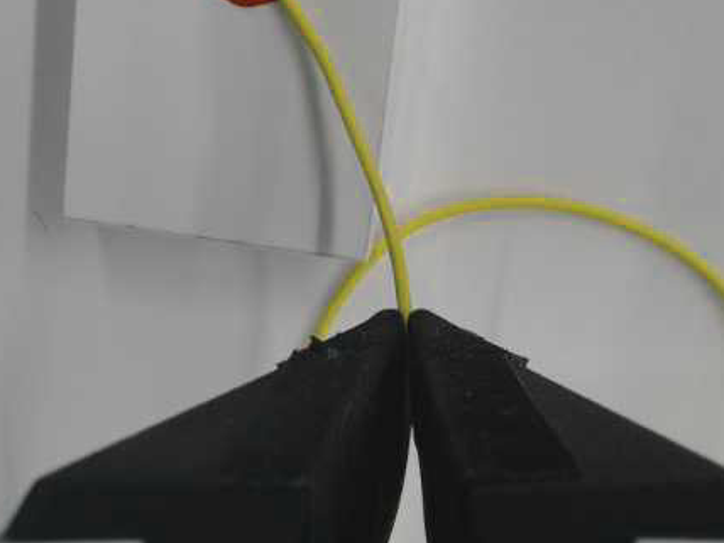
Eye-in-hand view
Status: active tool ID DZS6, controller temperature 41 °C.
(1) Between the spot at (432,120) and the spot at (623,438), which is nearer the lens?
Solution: the spot at (623,438)
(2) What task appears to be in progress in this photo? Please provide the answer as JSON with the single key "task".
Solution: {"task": "gripping or handling a flexible cable"}
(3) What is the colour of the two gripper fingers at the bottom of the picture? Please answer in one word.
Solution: Black
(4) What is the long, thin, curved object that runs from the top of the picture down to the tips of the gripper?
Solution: A yellow cable or cord
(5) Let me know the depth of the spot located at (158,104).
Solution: 7 inches
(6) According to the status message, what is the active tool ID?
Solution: The active tool ID is DZS6.
